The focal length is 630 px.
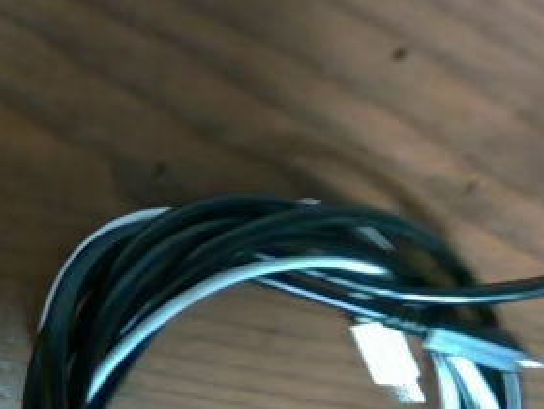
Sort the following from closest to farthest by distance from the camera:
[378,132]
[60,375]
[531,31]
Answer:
1. [60,375]
2. [378,132]
3. [531,31]

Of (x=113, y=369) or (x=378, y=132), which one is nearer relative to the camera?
(x=113, y=369)

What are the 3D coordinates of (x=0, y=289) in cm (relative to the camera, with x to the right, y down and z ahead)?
(-5.5, 1.7, 12.1)

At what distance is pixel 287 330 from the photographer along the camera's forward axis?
155 millimetres

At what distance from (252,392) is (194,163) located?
57 millimetres

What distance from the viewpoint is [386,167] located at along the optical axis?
16.6 centimetres

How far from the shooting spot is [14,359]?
123 mm

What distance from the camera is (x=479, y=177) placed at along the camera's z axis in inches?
7.12

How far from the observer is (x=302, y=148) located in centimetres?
15.4

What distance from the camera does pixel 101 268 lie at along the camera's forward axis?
0.408 ft

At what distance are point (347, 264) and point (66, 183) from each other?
63mm

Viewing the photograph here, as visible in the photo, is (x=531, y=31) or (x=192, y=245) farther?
(x=531, y=31)

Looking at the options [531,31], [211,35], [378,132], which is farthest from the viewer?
[531,31]

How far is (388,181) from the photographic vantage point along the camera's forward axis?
0.166 m

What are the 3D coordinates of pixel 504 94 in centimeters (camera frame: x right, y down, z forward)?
(6.0, -2.9, 18.3)

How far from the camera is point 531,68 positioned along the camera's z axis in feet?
0.615

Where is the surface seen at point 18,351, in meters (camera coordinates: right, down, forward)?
(-0.053, 0.031, 0.123)

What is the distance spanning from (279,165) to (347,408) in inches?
2.58

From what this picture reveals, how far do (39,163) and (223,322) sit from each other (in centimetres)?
5.6

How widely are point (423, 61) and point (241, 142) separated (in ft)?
0.179

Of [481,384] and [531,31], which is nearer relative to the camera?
[481,384]

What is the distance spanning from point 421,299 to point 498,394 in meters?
0.039

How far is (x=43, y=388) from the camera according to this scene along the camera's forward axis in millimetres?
110
